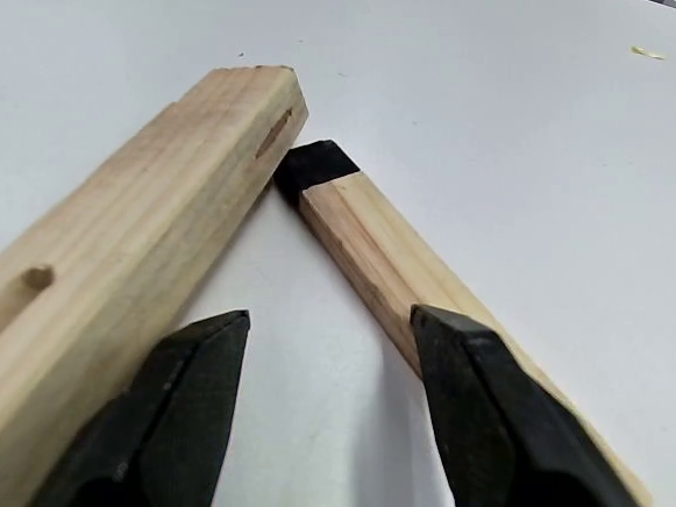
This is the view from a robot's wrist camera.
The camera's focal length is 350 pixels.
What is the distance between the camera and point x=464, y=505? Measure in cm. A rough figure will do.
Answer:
6cm
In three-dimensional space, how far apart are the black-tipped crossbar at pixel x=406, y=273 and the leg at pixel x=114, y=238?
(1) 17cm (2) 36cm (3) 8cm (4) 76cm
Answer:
3
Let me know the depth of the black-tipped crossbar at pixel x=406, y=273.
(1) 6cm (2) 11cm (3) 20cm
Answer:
2
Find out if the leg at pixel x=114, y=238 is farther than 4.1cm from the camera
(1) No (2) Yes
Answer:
2
